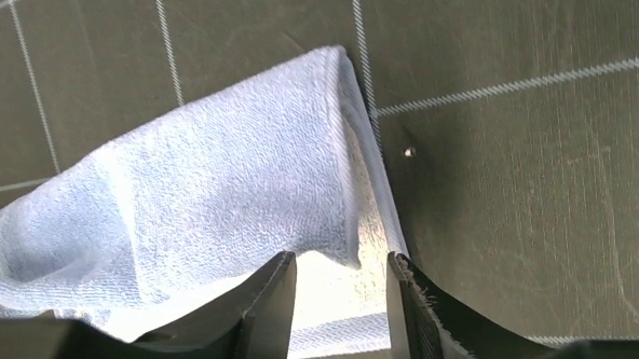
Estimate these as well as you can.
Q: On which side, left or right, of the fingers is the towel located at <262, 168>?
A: Left.
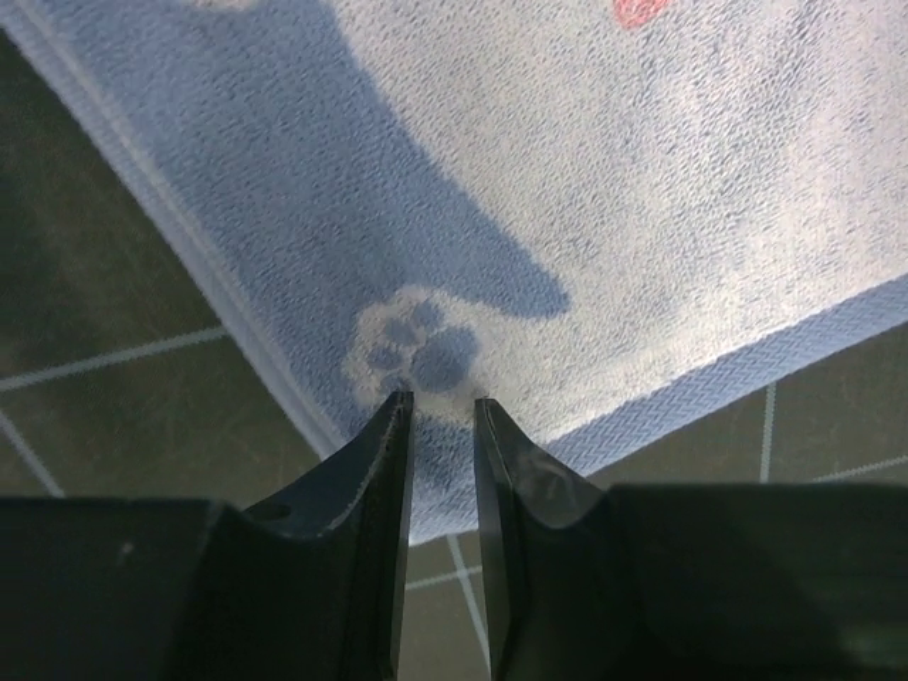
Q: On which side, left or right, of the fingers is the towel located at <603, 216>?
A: Right.
